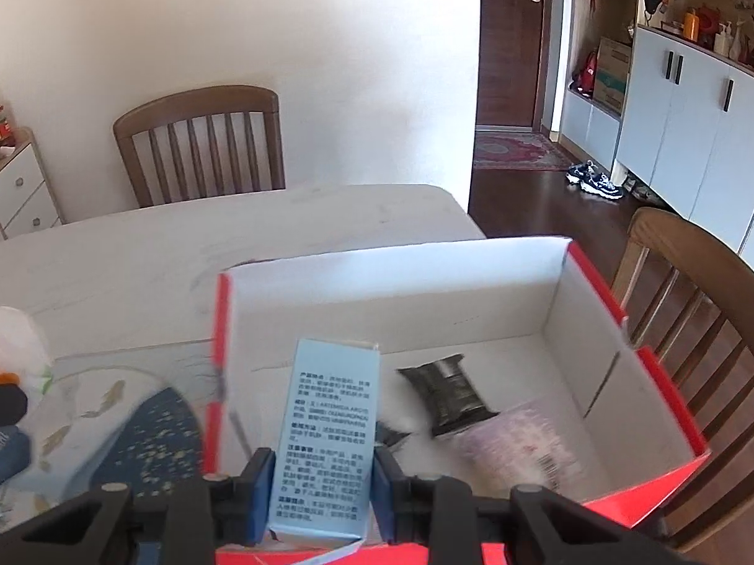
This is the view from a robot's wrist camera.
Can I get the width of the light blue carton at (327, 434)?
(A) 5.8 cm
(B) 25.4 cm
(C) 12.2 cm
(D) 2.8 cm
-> D
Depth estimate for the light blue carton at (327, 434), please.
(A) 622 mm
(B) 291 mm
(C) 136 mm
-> C
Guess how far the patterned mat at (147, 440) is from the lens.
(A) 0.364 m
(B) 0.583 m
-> A
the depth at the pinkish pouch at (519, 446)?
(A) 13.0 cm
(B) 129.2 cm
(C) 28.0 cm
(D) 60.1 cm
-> C
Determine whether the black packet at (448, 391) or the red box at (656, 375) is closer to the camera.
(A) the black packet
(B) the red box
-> B
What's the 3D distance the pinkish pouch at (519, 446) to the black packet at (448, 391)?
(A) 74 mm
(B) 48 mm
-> A
